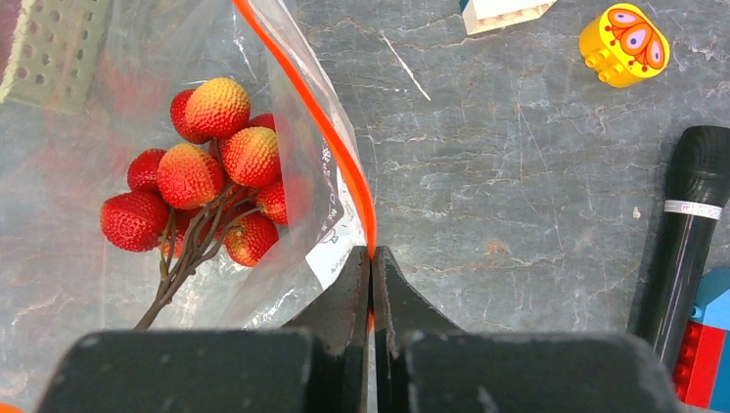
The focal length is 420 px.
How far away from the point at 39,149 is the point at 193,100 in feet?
0.577

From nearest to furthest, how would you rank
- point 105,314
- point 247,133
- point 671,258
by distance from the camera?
point 247,133, point 671,258, point 105,314

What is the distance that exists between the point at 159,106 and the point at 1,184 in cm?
13.9

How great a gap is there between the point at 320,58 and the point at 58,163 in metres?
0.227

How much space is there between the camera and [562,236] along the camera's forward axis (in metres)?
0.349

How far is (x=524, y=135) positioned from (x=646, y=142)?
0.106 metres

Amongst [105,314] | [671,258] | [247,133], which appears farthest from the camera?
[105,314]

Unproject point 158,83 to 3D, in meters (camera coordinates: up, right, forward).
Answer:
(0.099, -0.167, 0.344)

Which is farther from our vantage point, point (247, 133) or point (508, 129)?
point (508, 129)

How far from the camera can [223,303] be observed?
34.6 cm

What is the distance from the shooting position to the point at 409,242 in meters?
0.347

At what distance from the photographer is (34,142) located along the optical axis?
34.3 cm

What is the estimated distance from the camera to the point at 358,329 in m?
0.081

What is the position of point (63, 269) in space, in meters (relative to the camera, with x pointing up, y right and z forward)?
(-0.051, -0.242, 0.344)

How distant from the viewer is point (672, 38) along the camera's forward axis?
0.349m

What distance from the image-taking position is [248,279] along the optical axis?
0.343 meters

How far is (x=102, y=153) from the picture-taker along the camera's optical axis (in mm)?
344

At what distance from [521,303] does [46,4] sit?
1.333 feet

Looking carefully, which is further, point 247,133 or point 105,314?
point 105,314

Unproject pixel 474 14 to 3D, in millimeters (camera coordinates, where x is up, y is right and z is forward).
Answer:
(148, 84, 321)

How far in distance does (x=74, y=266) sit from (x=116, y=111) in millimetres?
130

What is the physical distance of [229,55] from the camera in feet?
1.130
